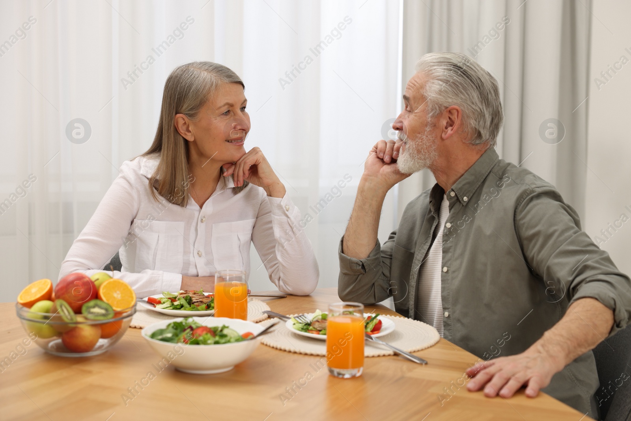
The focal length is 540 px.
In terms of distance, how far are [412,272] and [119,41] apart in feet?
6.25

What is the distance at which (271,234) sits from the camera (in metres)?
2.07

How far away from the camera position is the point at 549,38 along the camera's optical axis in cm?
305

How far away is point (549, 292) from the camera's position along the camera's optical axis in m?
1.44

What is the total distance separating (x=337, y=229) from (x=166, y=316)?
5.56 feet

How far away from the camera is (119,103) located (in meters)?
2.67

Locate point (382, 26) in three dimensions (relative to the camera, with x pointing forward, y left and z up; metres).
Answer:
(2.98, -0.37, 1.01)

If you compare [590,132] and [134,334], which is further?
[590,132]

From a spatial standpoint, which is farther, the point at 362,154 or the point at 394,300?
the point at 362,154

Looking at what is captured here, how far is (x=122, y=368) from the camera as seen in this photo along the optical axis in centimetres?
103

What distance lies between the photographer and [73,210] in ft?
8.68

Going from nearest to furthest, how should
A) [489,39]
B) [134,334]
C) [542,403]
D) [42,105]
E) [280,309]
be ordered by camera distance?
[542,403] < [134,334] < [280,309] < [42,105] < [489,39]

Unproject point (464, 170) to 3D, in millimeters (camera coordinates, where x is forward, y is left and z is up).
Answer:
(1636, -451, 122)

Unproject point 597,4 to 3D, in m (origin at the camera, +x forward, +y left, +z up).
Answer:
(3.08, -1.60, 1.17)

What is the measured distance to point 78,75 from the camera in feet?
8.61

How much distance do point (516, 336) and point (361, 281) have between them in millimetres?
467

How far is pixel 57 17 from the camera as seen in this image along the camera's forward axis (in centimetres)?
260

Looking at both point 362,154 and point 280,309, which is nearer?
point 280,309

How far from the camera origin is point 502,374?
3.08ft

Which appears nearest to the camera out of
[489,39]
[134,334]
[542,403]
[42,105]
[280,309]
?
[542,403]

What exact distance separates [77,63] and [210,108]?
1.11 meters

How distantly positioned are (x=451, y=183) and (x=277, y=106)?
55.6 inches

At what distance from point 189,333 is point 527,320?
91 centimetres
